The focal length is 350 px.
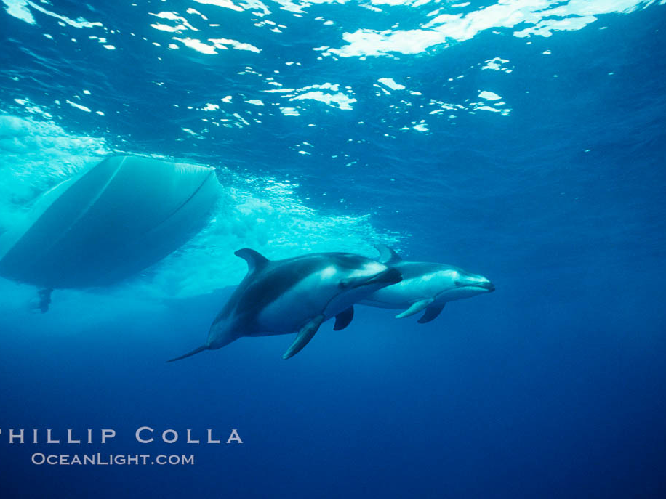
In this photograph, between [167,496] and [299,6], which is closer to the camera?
[299,6]

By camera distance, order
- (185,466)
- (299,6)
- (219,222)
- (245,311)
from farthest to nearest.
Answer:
(185,466) > (219,222) > (299,6) > (245,311)

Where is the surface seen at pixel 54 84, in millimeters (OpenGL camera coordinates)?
(-7066, 4196, -8994)

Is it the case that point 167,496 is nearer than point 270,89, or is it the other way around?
point 270,89

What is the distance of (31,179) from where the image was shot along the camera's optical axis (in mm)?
14314

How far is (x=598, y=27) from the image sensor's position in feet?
24.5

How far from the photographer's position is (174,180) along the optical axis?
42.3 feet

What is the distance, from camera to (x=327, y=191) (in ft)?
48.8

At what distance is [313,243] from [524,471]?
912 inches

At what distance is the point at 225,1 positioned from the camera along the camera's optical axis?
661cm

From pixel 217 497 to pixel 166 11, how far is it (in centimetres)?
2333

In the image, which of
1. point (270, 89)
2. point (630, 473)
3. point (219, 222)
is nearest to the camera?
point (270, 89)

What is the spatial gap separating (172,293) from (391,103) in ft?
96.5

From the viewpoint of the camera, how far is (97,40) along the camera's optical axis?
7.55 meters

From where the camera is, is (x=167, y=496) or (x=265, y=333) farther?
(x=167, y=496)

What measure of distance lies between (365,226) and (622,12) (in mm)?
12876

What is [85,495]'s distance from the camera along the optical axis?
60.6 feet

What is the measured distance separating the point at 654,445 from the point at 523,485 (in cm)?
1252

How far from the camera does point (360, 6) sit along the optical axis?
22.2 ft

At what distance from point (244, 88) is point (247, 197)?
24.1 ft

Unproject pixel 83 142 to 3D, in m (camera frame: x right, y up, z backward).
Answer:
(-8.25, 3.57, -11.72)

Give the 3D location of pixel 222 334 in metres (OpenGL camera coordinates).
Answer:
(-0.98, -0.75, -3.11)

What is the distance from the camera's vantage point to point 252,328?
304 centimetres
